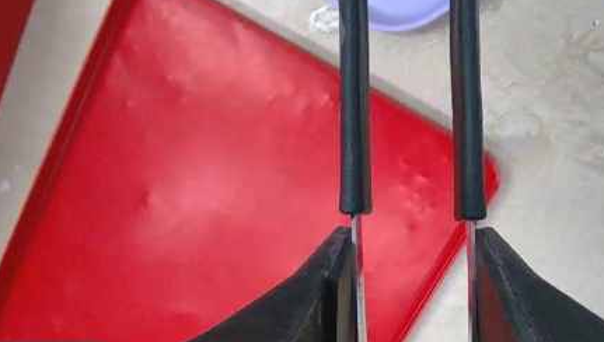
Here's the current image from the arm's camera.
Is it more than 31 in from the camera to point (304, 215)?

Nope

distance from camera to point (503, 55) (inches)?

10.8 in

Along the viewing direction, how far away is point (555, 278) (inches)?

11.5 in

